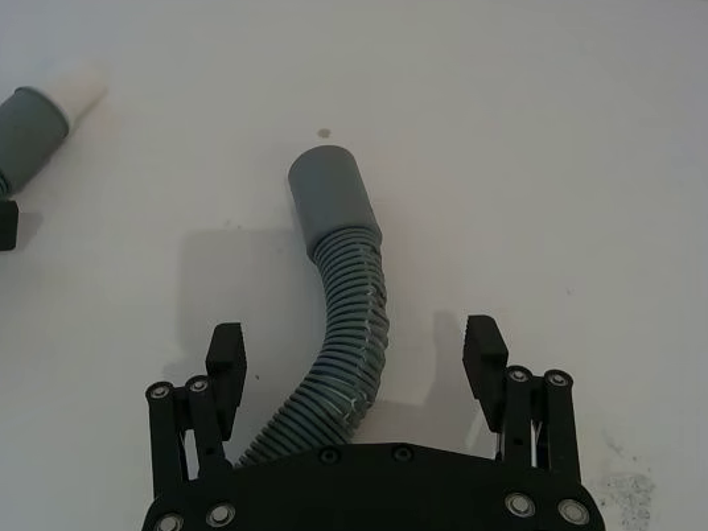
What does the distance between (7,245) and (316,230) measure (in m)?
0.103

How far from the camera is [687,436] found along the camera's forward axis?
0.172 metres

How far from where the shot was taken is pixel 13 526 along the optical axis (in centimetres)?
14.4

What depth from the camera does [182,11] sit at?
0.251m

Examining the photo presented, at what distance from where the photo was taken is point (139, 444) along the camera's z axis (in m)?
0.156

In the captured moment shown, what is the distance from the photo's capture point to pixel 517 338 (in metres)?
0.180

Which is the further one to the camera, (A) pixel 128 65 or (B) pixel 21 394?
(A) pixel 128 65

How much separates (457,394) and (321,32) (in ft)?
0.588

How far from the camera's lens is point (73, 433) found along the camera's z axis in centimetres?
15.7

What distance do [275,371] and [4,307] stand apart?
0.098 meters

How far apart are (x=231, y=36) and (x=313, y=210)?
0.406 feet

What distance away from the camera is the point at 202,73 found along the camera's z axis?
232 millimetres

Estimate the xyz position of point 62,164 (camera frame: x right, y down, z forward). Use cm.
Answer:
(-11.7, -4.1, 20.4)

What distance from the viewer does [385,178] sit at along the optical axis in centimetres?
21.1

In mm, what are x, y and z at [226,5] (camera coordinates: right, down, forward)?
(-63, -128, 254)

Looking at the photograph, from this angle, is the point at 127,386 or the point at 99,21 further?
the point at 99,21

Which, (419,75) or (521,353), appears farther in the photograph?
(419,75)

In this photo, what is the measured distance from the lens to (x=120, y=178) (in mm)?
202

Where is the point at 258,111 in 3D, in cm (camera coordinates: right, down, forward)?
(-4.1, -6.6, 22.3)

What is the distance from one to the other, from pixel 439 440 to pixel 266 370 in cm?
6.0

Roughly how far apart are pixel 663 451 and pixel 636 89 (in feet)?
0.537
